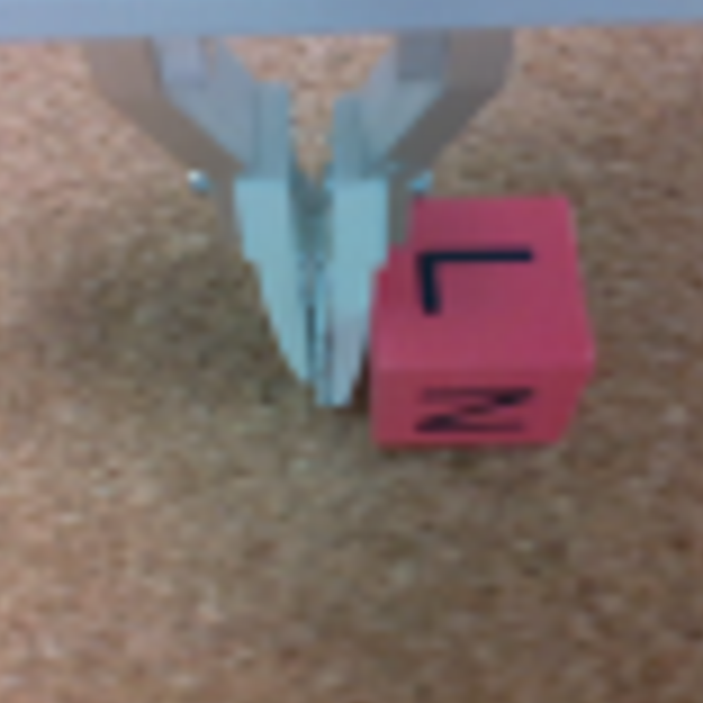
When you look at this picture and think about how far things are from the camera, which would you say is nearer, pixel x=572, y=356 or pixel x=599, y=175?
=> pixel x=572, y=356
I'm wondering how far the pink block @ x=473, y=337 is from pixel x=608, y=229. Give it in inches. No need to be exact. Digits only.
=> 2
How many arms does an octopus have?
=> An octopus has eight arms.
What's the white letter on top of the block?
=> The letter is black, not white.
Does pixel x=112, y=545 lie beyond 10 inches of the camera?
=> no
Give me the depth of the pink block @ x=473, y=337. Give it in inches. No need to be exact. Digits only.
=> 7
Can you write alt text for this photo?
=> A closed robot gripper hovers beside a lettered toy block on a speckled brown surface.
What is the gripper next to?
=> The gripper is right beside a lettered block.
